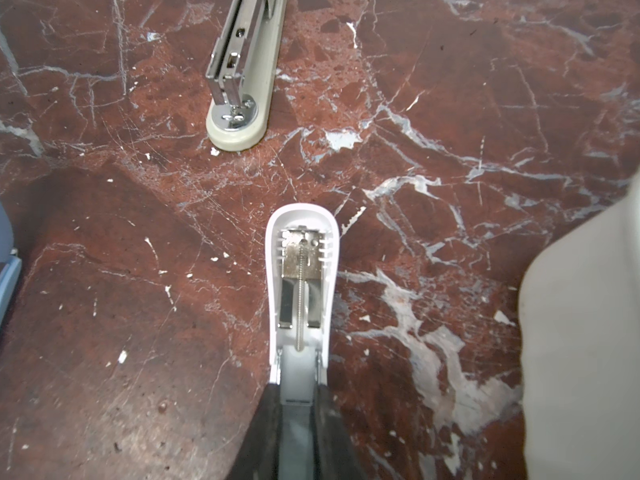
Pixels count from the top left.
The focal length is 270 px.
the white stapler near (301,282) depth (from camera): 10.8 cm.
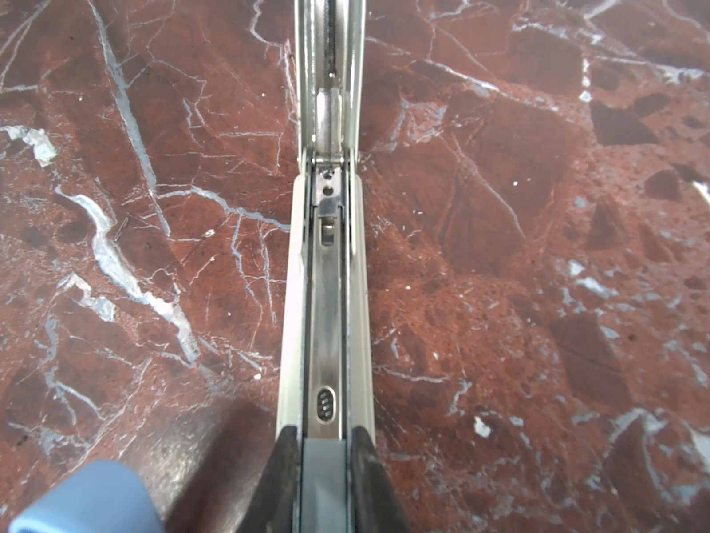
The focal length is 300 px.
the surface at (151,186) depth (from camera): 14.8 cm.
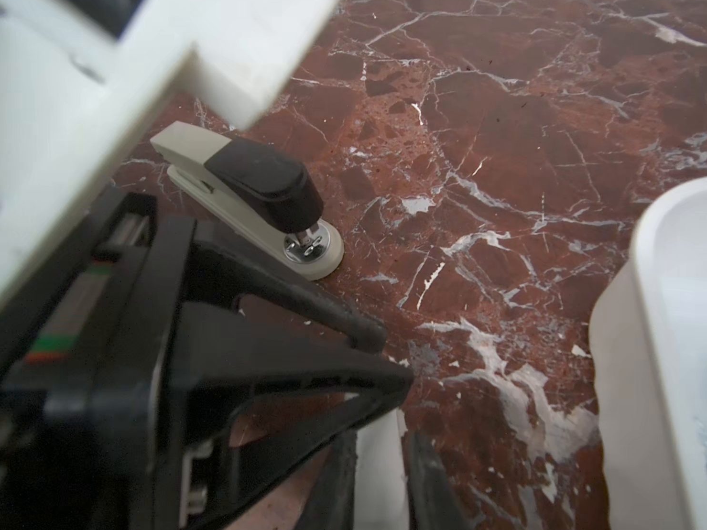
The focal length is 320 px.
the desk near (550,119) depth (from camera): 23.4 cm.
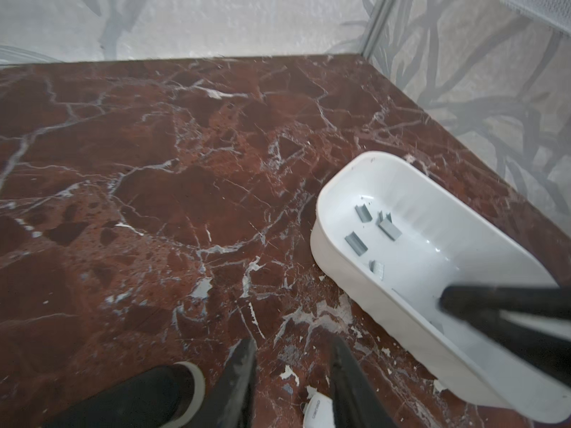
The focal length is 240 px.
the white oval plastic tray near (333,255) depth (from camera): 21.7 cm.
